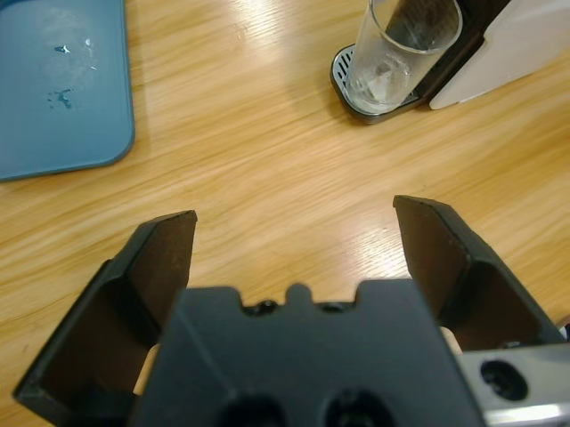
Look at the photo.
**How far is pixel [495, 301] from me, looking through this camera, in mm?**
70 mm

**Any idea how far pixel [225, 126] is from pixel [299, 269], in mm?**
170 mm

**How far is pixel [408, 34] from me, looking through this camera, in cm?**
25.2 cm

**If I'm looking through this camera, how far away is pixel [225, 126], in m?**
0.281 m

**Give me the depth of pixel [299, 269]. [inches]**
10.4 in

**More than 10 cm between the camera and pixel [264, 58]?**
yes

